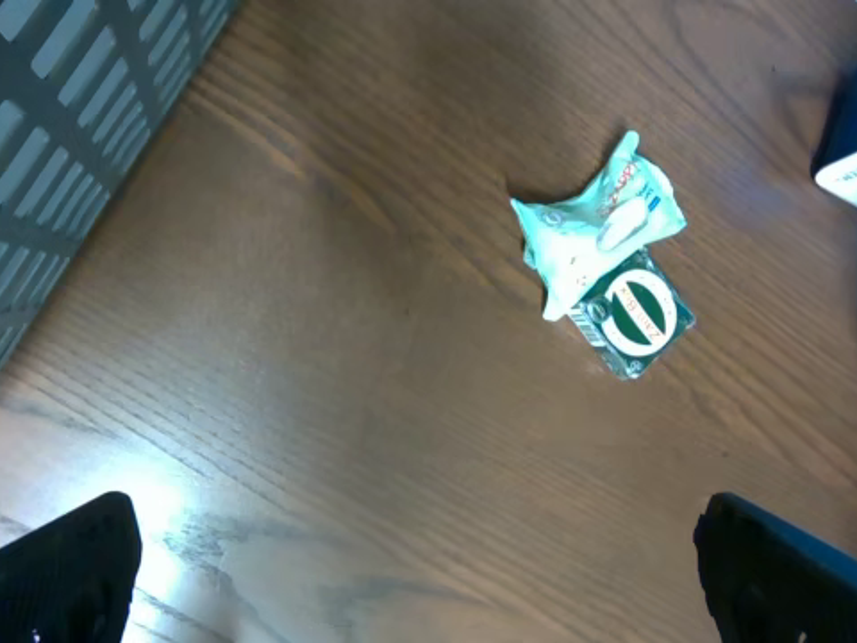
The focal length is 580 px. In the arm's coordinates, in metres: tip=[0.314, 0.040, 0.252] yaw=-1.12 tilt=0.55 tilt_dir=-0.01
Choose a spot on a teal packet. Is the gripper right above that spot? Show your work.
Teal packet: pixel (632, 315)
Going straight down, the gripper lands at: (295, 391)
Offset right in the image ~ 0.211 m
Offset up in the image ~ 0.050 m
Image right, in the arm's axes = (cos(yaw), sin(yaw)) = (cos(-1.12), sin(-1.12)) = (0.436, -0.900)
Image up, in the arm's axes = (-sin(yaw), cos(yaw)) = (0.900, 0.436)
Move = offset right * image right + offset up * image up = 0.211 * (0.436, -0.900) + 0.050 * (0.900, 0.436) = (0.137, -0.168) m
Goal = tip + move = (0.314, 0.040) + (0.137, -0.168) = (0.451, -0.128) m
Length of the move = sqrt(0.137**2 + (-0.168)**2) = 0.217 m
Lined up (within 0.02 m)? 0.217 >= 0.02, so no
